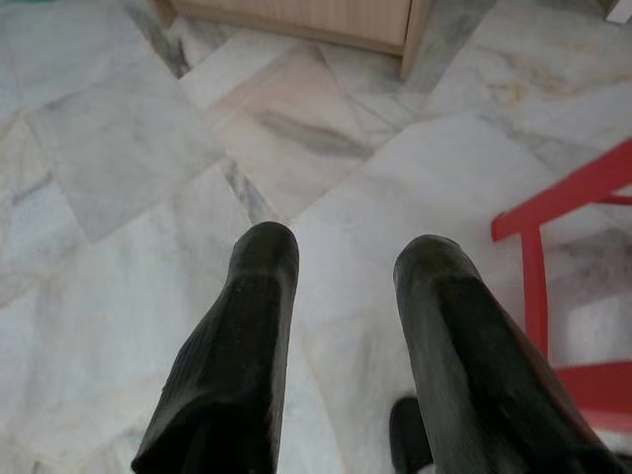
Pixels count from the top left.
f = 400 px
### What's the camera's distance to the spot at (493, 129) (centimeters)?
78.8 centimeters

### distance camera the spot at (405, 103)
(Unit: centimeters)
82.4 centimeters

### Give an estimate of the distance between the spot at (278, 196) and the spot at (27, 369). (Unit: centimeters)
55.3 centimeters

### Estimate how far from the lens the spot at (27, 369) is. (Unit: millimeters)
720 millimeters

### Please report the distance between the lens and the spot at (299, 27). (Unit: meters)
0.806 meters

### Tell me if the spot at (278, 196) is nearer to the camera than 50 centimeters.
No

